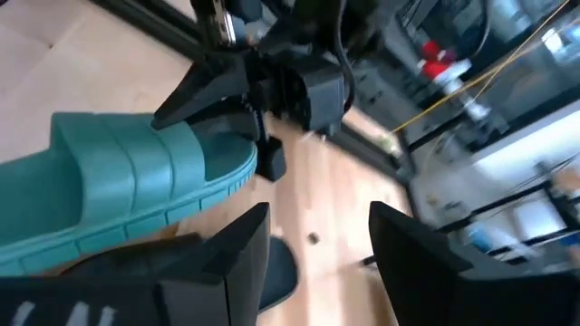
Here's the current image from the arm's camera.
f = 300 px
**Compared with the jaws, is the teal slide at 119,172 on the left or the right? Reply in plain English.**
Hmm, left.

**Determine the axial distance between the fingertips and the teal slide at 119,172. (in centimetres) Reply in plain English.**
4.6 cm from the fingertips.

